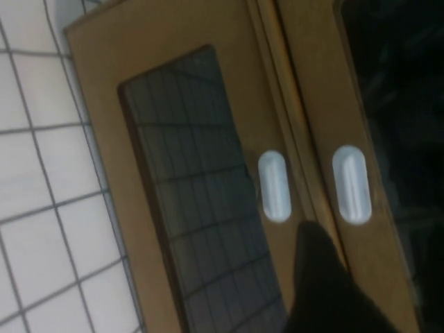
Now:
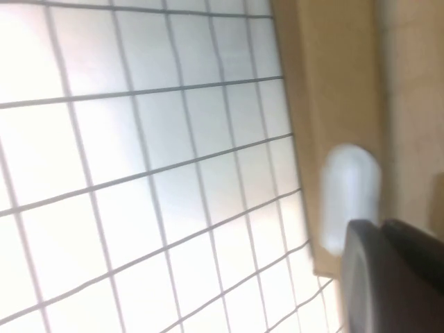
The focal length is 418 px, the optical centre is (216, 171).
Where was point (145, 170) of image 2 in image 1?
out of view
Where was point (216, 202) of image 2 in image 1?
out of view
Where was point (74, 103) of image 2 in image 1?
out of view
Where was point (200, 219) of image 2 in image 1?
out of view
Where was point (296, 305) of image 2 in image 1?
out of view
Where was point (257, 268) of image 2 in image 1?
out of view
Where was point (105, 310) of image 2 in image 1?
out of view
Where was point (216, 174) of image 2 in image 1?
out of view
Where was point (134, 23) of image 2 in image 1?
out of view
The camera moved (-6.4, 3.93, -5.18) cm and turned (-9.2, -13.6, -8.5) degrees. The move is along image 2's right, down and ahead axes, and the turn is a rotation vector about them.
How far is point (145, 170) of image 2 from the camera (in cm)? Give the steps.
Same point in image 1: out of view, so can't triangulate
Depth by eye ~ 25.6 cm
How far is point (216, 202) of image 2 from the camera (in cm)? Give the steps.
Same point in image 1: out of view, so can't triangulate
Depth by eye ~ 29.6 cm
